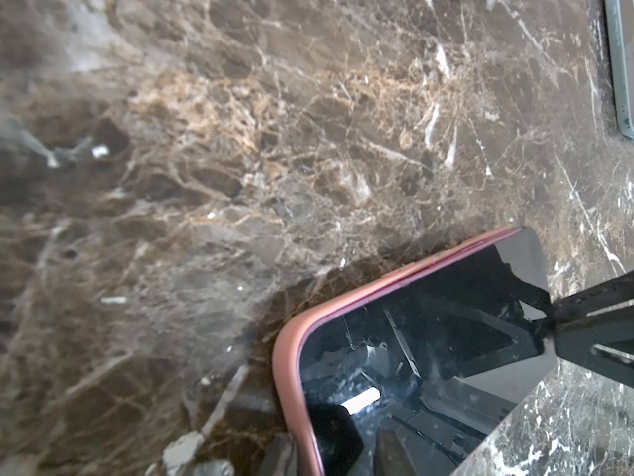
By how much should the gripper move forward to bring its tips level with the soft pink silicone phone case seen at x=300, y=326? 1.5 centimeters
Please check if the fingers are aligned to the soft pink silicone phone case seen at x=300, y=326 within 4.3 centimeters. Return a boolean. true
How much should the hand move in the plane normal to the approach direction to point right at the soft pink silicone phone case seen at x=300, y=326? left: 0.8 centimeters, up: 3.1 centimeters
